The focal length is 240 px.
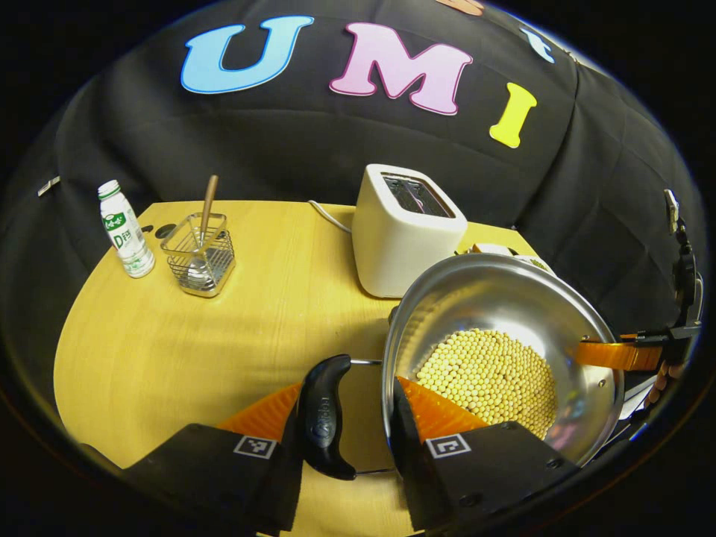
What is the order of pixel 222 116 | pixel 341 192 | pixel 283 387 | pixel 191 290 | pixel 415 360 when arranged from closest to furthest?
pixel 415 360
pixel 283 387
pixel 191 290
pixel 222 116
pixel 341 192

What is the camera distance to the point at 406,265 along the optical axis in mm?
328

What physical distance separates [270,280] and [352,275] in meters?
0.140

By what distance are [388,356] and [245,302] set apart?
11.07 inches

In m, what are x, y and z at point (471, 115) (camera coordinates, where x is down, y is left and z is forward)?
(-0.521, -0.340, 0.519)

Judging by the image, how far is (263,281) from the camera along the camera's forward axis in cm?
36.9

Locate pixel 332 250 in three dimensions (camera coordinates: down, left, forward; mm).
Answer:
(-38, 49, 461)

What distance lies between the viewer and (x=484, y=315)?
22.1 cm

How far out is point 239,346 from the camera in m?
0.275

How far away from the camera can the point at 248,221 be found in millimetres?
488

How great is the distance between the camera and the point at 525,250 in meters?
0.593

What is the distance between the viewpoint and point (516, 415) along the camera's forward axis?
14.1 centimetres

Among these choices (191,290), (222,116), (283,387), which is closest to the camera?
(283,387)

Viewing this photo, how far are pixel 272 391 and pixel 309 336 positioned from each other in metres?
0.101

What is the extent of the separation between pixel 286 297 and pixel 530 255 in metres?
0.669

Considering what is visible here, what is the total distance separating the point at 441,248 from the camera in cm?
31.3

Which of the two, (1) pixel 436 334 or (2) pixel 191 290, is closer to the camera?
(1) pixel 436 334

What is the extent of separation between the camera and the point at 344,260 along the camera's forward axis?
0.445 m

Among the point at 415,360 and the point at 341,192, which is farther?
the point at 341,192

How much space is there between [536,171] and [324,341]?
1.023 m

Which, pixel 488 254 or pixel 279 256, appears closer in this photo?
pixel 488 254

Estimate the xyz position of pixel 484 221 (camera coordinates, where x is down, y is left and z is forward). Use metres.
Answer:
(-0.220, -0.519, 0.881)

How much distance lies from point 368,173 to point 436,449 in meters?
0.410
